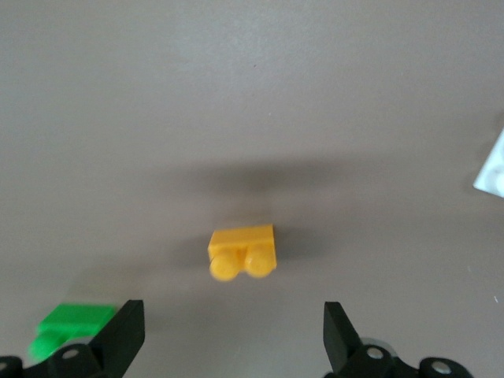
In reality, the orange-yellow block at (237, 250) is 0.062m wide.
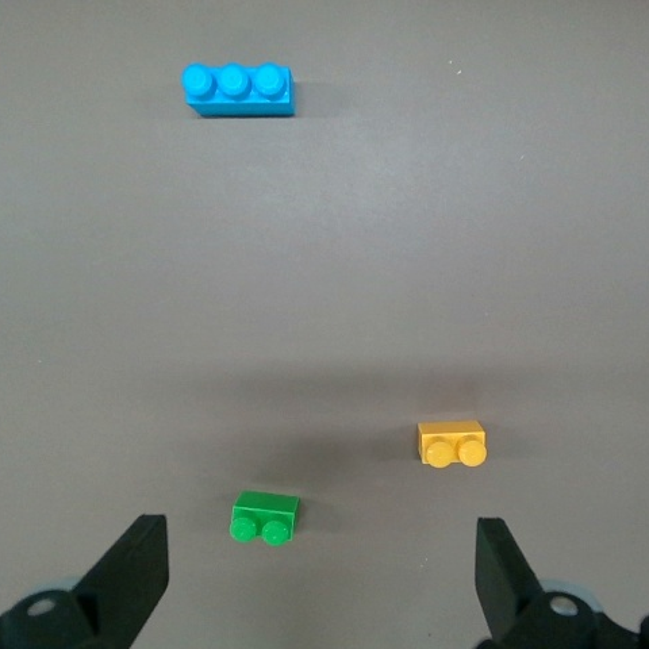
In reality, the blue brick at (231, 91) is 0.047m wide.
